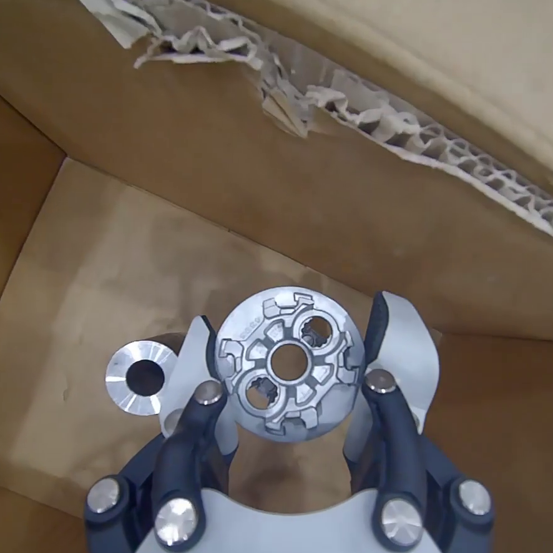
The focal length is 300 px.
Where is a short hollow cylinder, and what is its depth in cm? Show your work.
Position in the image: (138, 377)
Edge pixels: (126, 411), (150, 338)
Size in pixels = √((150 − 126)² + (411 − 338)²) = 77 px
True size ≈ 3.7 cm
Depth = focal length × true size ÷ size in pixels = 300 × 3.7 ÷ 77 = 14.4 cm
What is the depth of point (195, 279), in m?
0.202
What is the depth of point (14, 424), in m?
0.186
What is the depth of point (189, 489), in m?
0.065
